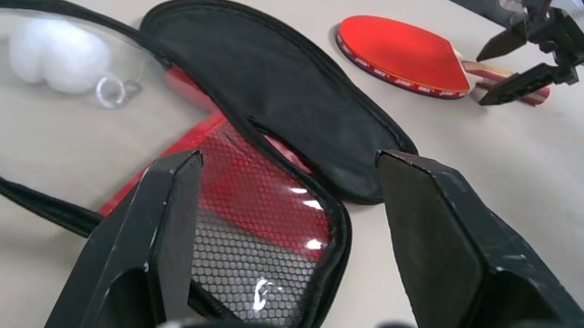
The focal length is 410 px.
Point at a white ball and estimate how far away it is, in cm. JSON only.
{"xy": [52, 51], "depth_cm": 26.7}
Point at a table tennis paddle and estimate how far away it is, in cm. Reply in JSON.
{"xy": [404, 55], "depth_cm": 44.5}
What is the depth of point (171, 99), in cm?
29.5
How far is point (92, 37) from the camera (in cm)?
28.8
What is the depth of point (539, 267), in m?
0.061
